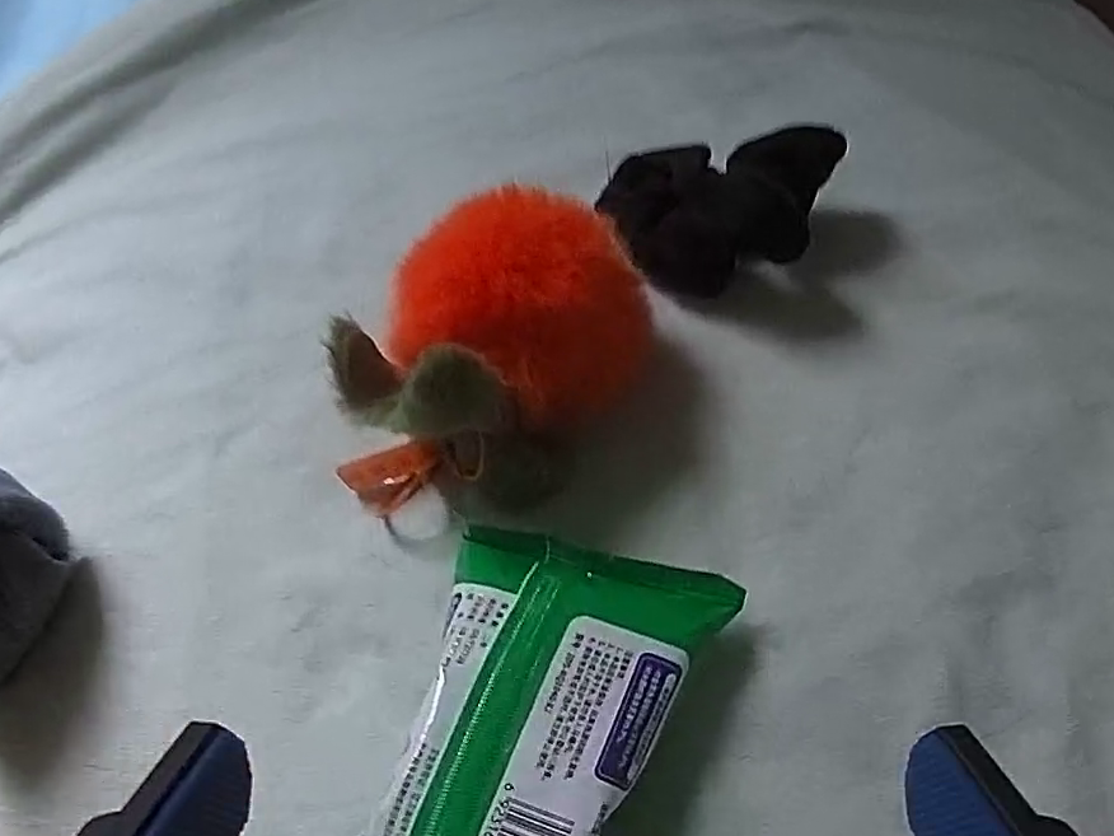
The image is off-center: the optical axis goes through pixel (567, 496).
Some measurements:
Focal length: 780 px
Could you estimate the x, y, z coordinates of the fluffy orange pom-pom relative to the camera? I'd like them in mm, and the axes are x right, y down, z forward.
(-11, -53, 176)

